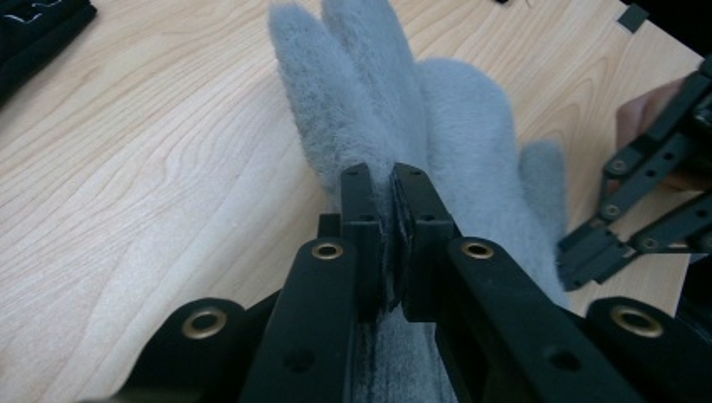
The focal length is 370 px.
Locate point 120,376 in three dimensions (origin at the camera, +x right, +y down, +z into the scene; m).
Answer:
(-0.098, 0.073, 0.150)

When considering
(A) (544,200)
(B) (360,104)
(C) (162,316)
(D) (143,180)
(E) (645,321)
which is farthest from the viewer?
(A) (544,200)

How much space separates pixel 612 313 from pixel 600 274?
0.144 metres

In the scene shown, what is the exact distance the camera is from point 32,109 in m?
0.189

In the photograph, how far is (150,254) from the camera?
0.173 m

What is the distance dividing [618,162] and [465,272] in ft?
0.498

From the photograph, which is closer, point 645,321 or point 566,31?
point 645,321

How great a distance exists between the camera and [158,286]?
0.551 feet

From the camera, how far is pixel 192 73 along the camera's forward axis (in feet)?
0.722

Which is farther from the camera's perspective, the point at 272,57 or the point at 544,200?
the point at 272,57

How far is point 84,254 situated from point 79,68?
112 millimetres

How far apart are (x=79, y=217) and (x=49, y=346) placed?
57 millimetres

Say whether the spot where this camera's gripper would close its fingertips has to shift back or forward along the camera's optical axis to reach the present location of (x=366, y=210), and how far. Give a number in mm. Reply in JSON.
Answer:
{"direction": "back", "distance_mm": 24}

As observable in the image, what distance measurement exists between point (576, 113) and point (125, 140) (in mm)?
315

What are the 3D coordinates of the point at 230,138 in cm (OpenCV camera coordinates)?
(-7.1, -3.6, 20.7)

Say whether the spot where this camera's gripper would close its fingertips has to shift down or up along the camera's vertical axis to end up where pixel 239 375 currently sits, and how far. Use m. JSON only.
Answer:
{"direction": "down", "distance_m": 0.025}

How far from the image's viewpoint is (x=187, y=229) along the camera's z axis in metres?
0.181

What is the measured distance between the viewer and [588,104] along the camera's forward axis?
0.970 feet

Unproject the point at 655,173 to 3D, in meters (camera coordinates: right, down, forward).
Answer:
(0.138, -0.013, 0.167)

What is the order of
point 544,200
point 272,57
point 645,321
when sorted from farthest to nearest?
point 272,57 → point 544,200 → point 645,321

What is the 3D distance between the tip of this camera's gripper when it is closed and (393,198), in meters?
0.006

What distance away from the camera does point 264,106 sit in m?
0.222

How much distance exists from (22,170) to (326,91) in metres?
0.158

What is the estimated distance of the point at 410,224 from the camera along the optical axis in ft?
0.281

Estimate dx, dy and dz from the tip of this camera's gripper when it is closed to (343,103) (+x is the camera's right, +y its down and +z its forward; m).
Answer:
(-0.015, -0.038, 0.023)

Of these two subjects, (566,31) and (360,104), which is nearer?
(360,104)

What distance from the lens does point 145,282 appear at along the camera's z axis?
0.549 feet
